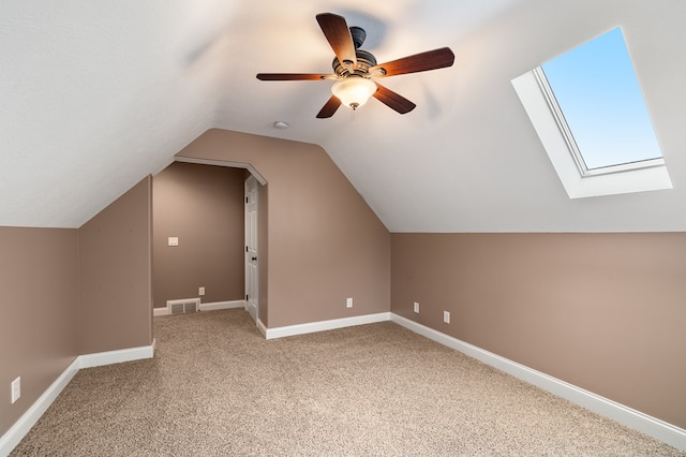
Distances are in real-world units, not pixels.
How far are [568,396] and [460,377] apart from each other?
76 cm

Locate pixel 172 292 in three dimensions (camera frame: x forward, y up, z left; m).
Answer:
(4.71, -0.93, 2.50)

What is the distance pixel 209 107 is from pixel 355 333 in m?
2.89

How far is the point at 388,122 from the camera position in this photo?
9.17 feet

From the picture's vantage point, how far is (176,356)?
3172mm

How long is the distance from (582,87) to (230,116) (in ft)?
9.11

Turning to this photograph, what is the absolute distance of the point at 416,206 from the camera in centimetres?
358

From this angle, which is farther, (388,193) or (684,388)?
(388,193)

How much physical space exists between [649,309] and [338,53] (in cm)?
241

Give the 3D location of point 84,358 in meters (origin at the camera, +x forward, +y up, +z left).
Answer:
(2.92, -1.18, 2.35)

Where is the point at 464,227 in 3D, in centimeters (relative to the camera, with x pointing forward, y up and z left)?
(327, 1, -124)

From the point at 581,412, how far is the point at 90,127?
134 inches

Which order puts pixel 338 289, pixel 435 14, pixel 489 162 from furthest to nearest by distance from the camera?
pixel 338 289 > pixel 489 162 > pixel 435 14

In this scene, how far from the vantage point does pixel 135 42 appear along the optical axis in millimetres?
1239

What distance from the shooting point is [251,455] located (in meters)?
1.79

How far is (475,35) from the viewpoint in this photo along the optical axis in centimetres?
177

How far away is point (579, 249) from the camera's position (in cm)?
238

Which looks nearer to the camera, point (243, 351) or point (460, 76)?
point (460, 76)

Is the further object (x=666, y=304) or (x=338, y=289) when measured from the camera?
(x=338, y=289)

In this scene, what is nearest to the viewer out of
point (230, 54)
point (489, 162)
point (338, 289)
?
point (230, 54)

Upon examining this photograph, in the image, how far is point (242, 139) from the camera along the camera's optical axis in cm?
357

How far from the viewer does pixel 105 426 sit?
2045mm

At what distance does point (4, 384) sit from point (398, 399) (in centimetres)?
238
